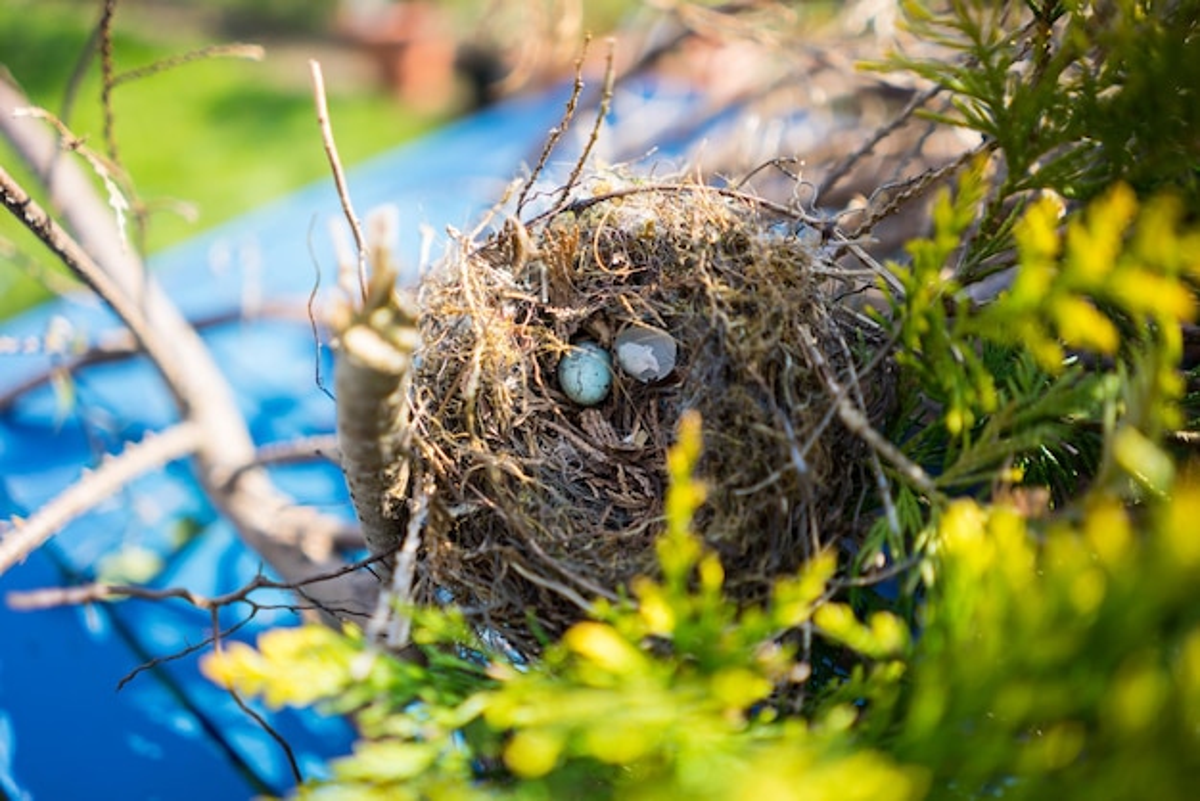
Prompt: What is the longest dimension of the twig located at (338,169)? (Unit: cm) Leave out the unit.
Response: 8.8

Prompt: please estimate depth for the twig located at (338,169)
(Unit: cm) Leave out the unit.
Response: 44.7

